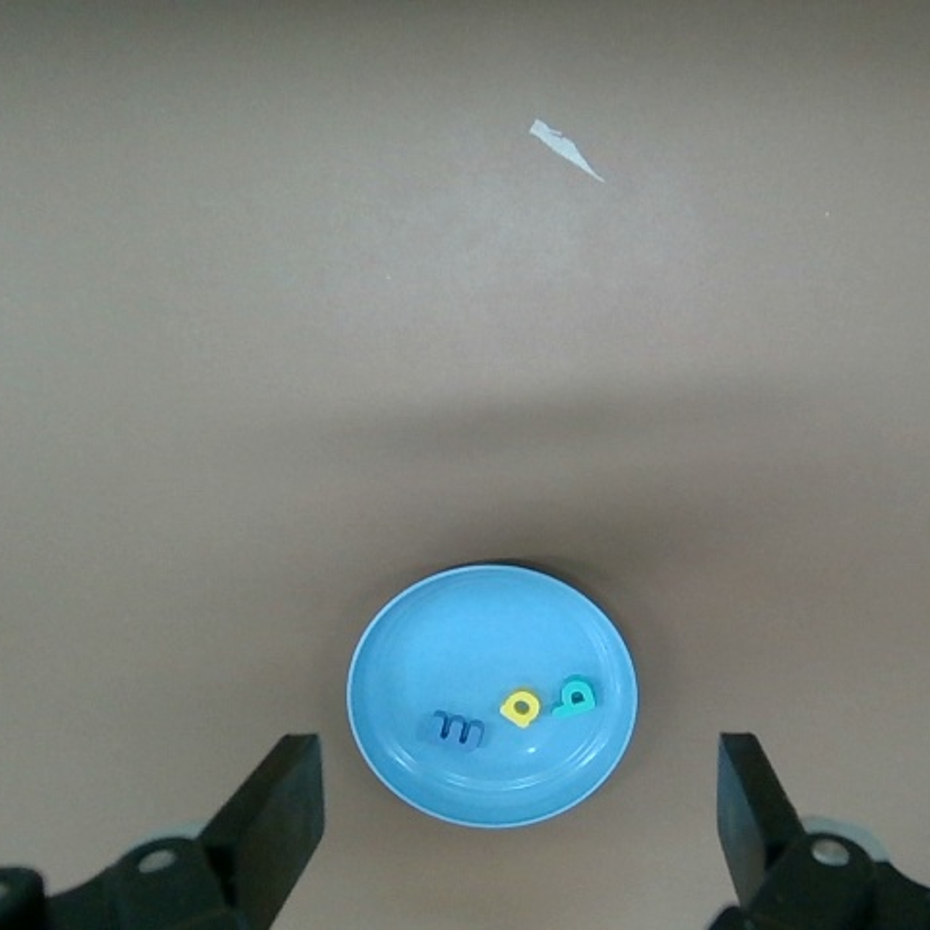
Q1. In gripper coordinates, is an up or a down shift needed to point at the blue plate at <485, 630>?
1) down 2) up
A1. 1

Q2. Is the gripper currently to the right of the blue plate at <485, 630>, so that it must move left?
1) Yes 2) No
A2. 1

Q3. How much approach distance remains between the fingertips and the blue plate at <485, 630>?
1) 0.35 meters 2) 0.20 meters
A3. 1

